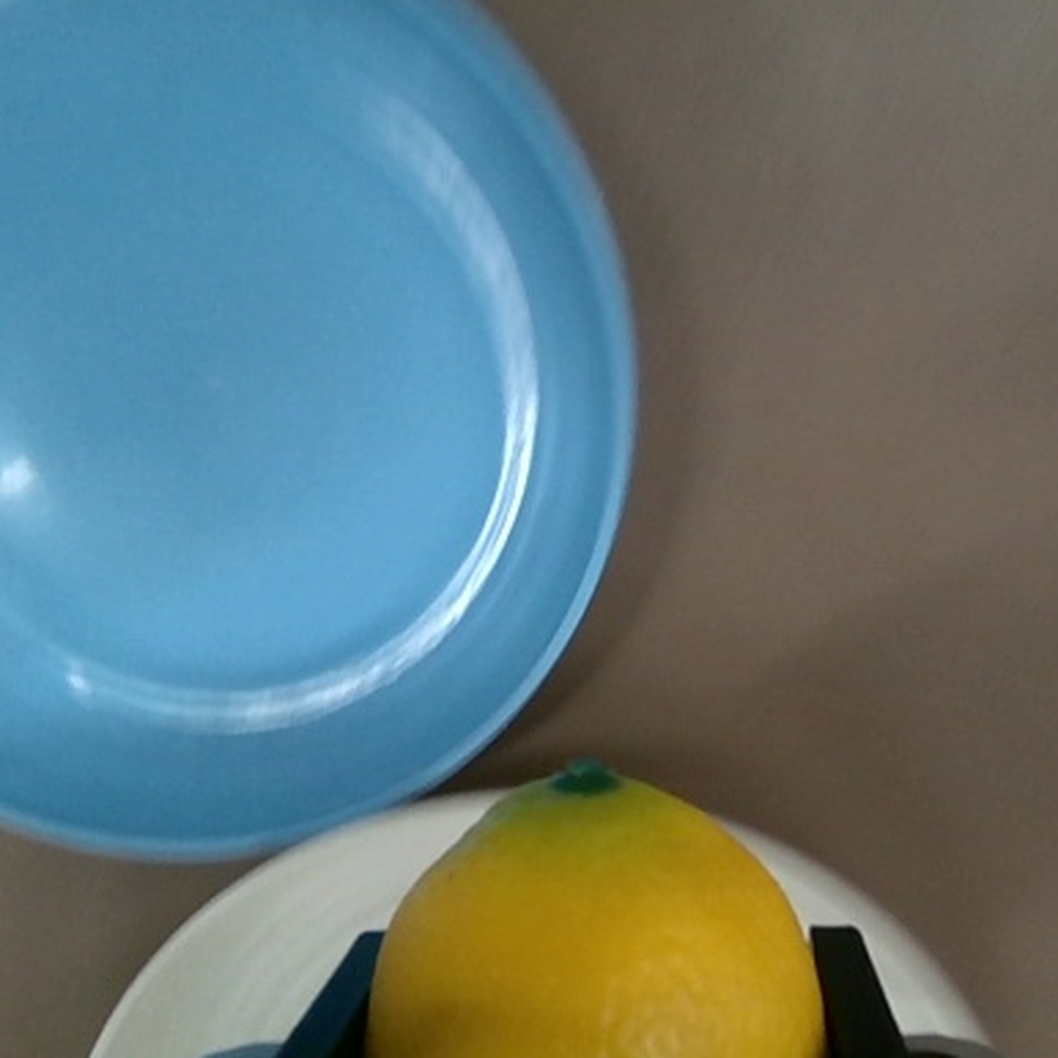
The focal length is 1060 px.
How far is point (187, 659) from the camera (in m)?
0.24
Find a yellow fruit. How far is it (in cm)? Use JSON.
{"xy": [596, 1020], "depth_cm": 11.3}
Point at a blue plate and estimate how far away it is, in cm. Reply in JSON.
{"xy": [217, 354], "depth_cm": 22.7}
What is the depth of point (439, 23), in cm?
21.1
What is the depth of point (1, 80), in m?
0.21
